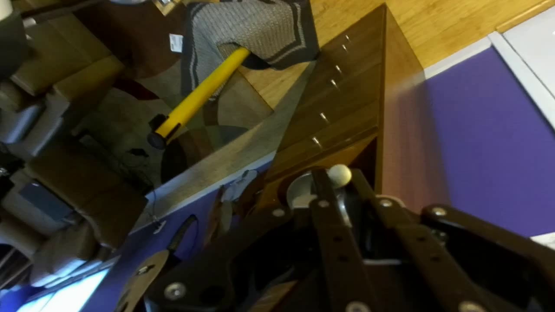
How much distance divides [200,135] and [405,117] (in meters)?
1.64

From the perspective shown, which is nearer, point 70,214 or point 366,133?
point 366,133

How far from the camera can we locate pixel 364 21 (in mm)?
1494

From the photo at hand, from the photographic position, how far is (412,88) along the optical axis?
115.9 cm

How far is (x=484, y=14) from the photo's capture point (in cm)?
146.1

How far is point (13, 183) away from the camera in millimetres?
2053

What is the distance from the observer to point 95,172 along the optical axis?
232.2 cm

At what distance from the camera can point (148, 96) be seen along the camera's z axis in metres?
2.11

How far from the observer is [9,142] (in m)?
1.56

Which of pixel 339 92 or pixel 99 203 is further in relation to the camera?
pixel 99 203

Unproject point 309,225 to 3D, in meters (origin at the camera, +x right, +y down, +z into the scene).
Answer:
(0.012, 0.027, 0.127)

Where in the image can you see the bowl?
(298, 190)

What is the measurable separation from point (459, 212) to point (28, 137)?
80.38 inches

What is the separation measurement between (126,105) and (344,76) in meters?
1.69

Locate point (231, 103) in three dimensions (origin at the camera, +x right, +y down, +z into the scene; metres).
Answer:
(-0.312, -0.354, 2.045)

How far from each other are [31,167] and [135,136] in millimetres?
649

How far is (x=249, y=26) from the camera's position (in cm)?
157.9

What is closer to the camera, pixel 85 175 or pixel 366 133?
pixel 366 133
